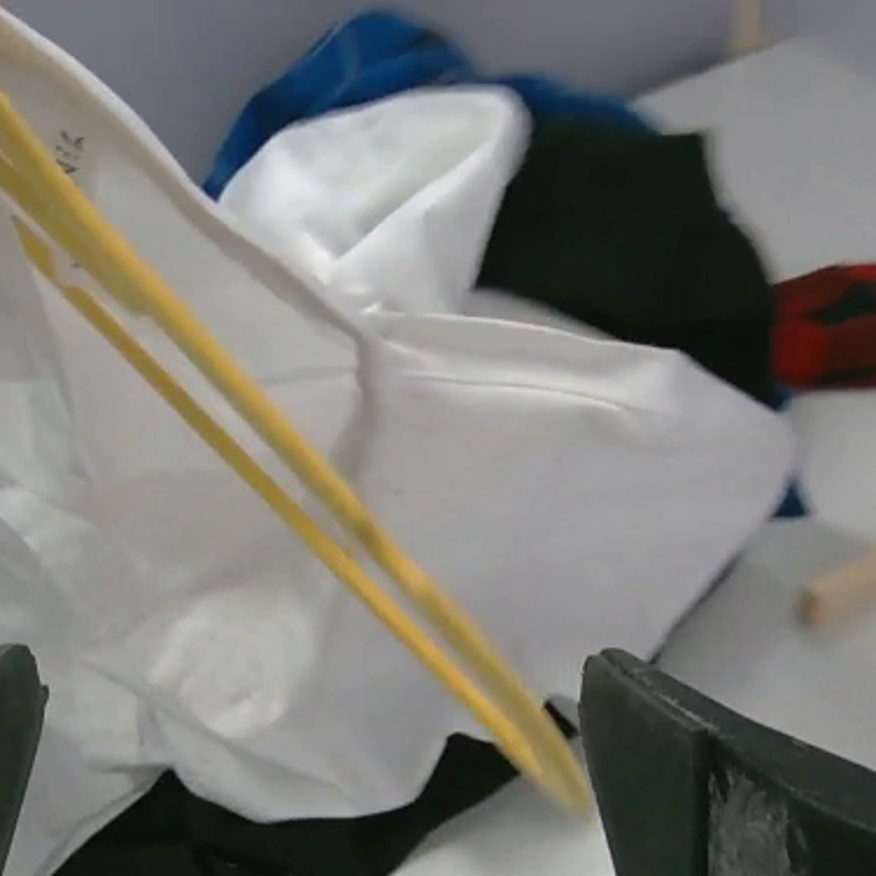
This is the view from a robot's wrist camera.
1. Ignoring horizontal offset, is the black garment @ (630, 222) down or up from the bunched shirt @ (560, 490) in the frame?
up
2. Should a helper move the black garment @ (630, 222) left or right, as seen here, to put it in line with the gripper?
left
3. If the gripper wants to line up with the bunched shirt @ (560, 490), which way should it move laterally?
right
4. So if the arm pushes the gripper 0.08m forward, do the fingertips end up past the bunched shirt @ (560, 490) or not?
Nope.
